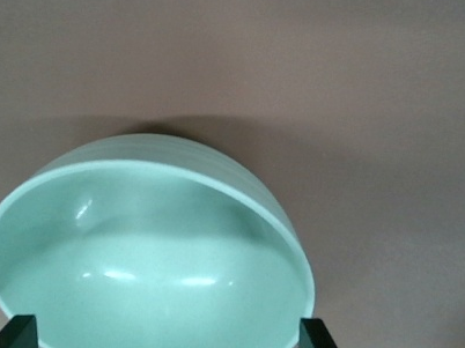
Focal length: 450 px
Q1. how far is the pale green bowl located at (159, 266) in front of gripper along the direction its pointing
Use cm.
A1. It's 6.9 centimetres.

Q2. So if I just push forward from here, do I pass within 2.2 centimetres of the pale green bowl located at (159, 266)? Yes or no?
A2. yes

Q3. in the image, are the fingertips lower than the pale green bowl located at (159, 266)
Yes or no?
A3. Yes.

